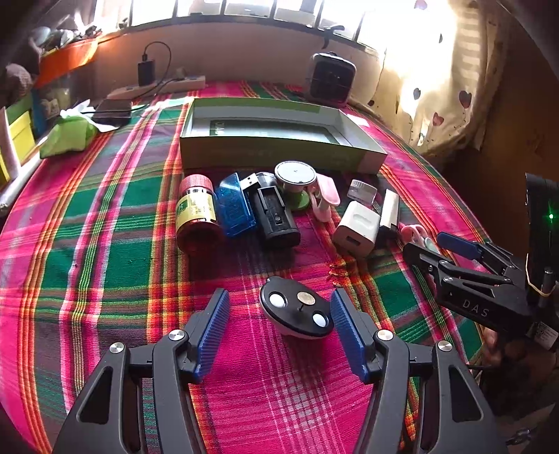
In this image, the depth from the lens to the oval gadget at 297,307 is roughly 11cm.
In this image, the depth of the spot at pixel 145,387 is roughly 8cm.
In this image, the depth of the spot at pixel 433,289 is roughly 16cm.
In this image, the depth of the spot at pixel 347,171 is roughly 25cm.
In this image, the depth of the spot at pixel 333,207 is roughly 20cm.
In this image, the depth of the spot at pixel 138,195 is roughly 16cm.
